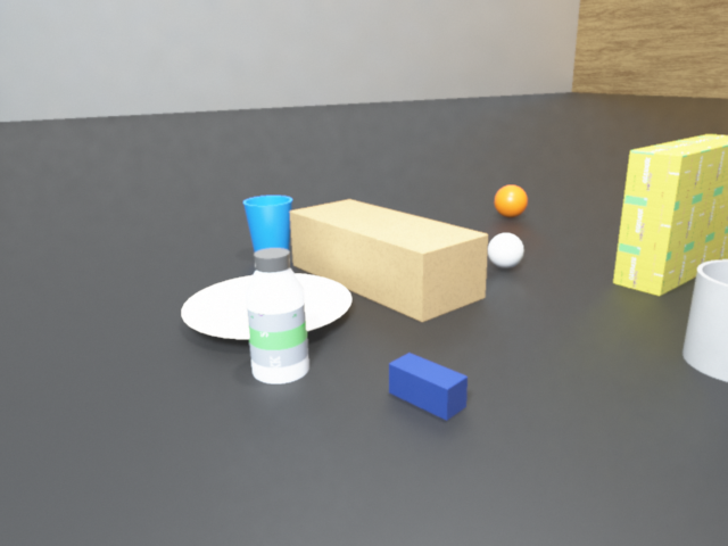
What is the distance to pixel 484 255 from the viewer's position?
0.663m

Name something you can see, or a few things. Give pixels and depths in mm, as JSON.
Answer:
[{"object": "block", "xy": [428, 386], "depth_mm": 456}, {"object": "box", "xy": [391, 256], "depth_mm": 639}, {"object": "cup", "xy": [269, 221], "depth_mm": 800}, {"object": "ball", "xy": [511, 201], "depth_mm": 1001}]

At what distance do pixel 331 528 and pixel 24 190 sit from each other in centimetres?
135.1

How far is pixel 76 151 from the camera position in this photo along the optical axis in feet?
6.704

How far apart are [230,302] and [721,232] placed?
62.8 cm

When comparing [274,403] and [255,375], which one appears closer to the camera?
[274,403]

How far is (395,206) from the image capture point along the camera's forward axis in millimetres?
1139

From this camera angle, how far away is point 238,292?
69.4cm

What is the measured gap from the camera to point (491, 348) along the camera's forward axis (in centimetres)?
56.3

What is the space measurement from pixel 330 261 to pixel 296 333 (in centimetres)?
24.3

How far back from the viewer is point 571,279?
737mm

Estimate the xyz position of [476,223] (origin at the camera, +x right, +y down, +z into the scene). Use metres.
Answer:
(0.194, -0.085, 1.004)

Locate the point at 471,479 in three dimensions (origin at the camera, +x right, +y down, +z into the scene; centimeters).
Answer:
(7.2, 13.8, 38.7)

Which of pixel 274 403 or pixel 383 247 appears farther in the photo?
pixel 383 247

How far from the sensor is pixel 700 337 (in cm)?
50.9

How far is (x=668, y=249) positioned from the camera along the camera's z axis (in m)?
0.660

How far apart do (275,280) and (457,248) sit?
0.750ft
